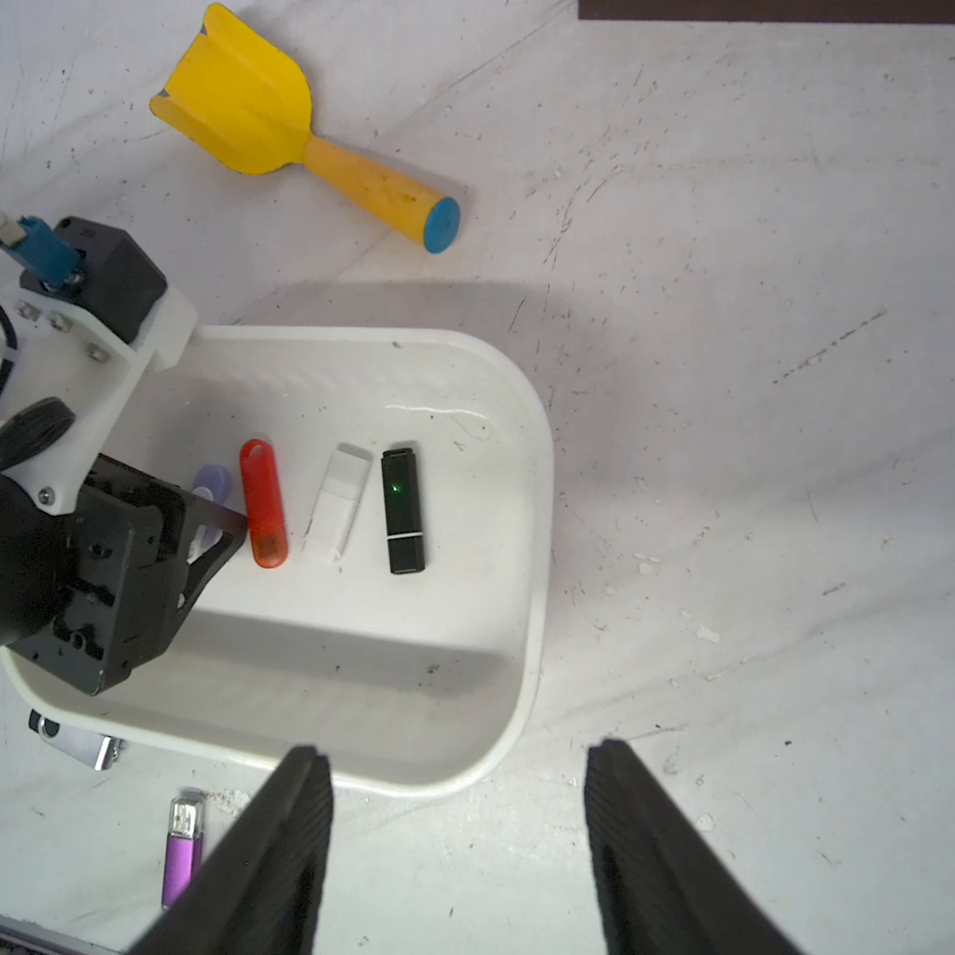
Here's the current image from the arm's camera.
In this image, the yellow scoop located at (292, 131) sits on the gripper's left.
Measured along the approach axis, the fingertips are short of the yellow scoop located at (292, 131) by 29.3 cm.
